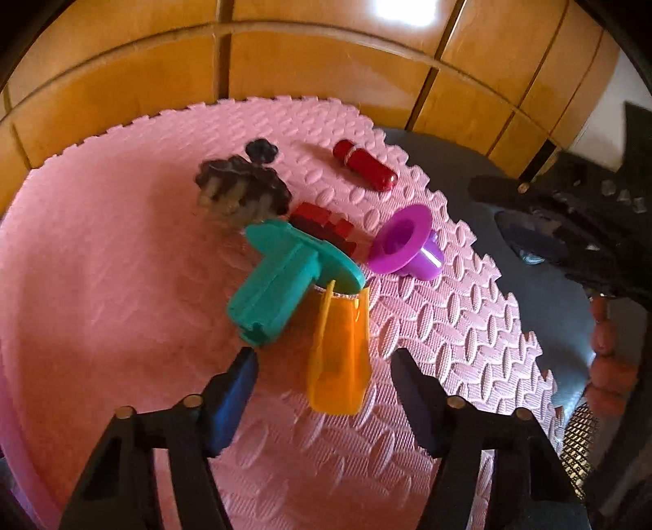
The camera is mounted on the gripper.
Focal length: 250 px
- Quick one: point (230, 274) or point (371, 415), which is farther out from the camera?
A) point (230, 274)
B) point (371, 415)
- A
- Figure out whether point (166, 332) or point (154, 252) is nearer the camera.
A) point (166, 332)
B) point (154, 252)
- A
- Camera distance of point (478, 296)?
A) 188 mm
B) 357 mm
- A
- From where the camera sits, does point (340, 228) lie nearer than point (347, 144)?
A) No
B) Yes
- B
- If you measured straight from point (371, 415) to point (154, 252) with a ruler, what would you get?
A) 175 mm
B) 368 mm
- A
